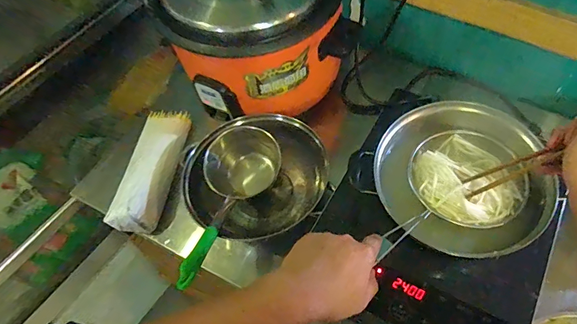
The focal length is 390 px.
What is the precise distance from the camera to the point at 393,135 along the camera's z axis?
628mm

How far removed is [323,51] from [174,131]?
0.342 meters

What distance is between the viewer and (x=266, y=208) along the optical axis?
2.524 ft

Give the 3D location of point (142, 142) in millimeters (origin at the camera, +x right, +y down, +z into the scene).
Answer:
(-287, -37, 836)

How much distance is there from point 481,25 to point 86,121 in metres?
1.083

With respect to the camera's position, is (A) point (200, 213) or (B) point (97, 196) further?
(B) point (97, 196)

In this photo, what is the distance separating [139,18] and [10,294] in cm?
78.7

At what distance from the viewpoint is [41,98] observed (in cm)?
109.8

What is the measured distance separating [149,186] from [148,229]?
80mm

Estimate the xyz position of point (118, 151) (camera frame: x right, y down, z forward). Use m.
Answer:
(-0.458, -0.025, 1.154)

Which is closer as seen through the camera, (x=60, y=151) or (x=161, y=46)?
(x=60, y=151)

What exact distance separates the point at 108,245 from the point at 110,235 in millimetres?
26

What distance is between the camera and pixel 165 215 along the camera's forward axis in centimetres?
79.2

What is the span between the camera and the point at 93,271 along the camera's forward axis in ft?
3.545

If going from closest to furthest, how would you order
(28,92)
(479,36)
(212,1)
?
(212,1)
(479,36)
(28,92)

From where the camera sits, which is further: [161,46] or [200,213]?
[161,46]

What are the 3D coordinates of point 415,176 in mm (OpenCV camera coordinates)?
(212, 24, 620)

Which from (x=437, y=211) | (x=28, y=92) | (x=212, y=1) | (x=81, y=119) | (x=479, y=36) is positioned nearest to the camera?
(x=437, y=211)

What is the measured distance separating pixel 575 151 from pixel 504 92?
1.588 ft

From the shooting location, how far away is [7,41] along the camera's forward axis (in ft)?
3.967

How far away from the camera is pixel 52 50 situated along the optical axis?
1.068m

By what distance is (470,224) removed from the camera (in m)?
0.548

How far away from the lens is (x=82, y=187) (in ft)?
3.665
